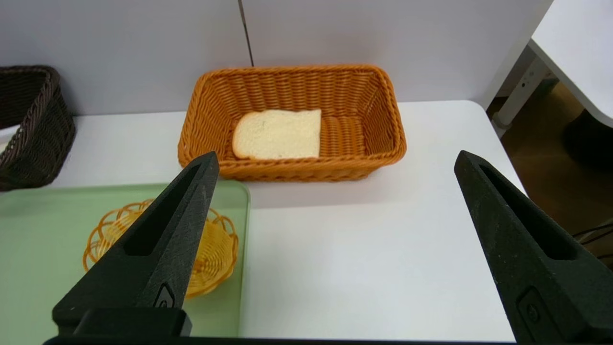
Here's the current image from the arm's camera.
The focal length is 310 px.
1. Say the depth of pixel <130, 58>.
47.9 centimeters
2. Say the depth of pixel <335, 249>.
40.8 centimeters
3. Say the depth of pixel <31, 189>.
46.3 centimeters
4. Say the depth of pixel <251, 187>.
46.9 centimeters
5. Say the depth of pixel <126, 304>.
6.1 centimeters
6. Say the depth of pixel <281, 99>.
51.5 centimeters
